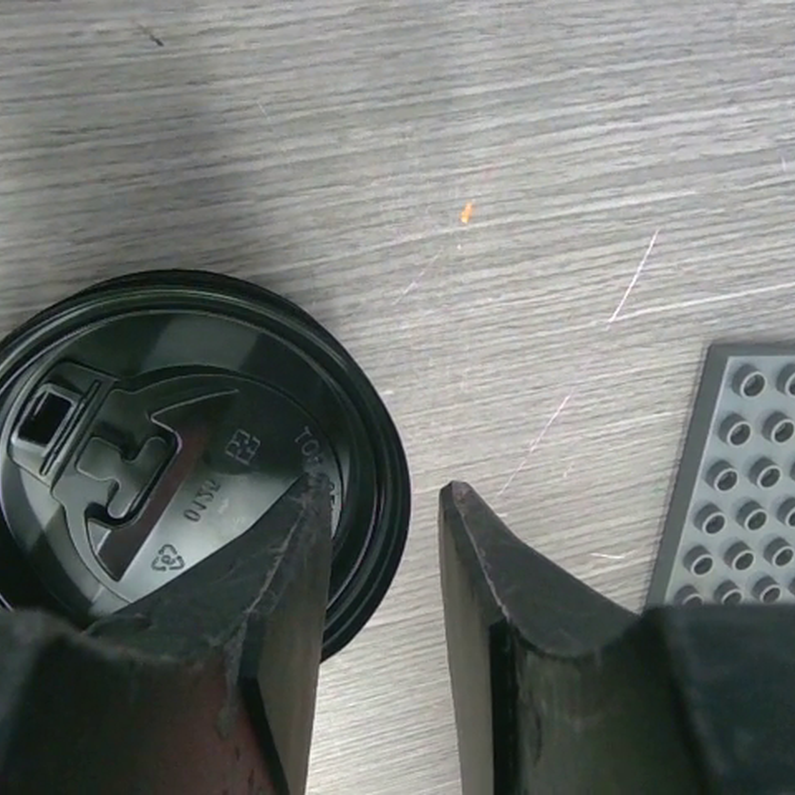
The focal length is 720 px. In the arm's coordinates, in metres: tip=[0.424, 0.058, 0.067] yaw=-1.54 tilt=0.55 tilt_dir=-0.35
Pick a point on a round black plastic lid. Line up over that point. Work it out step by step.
Round black plastic lid: pixel (139, 421)
Spot straight below the gripper: (379, 485)
Offset right in the image ≈ -0.047 m
Offset up in the image ≈ 0.015 m
Image right, in the arm's axes = (cos(yaw), sin(yaw)) = (cos(-1.54), sin(-1.54)) = (0.031, -1.000)
Image up, in the arm's axes = (-sin(yaw), cos(yaw)) = (1.000, 0.031)
Move = offset right × image right + offset up × image up = -0.047 × (0.031, -1.000) + 0.015 × (1.000, 0.031) = (0.014, 0.047) m
Goal = tip + move = (0.424, 0.058) + (0.014, 0.047) = (0.438, 0.105) m
Distance to move = √(0.014² + 0.047²) = 0.049 m
Lined up before the move (within 0.02 m)? 0.049 ≥ 0.02, so no
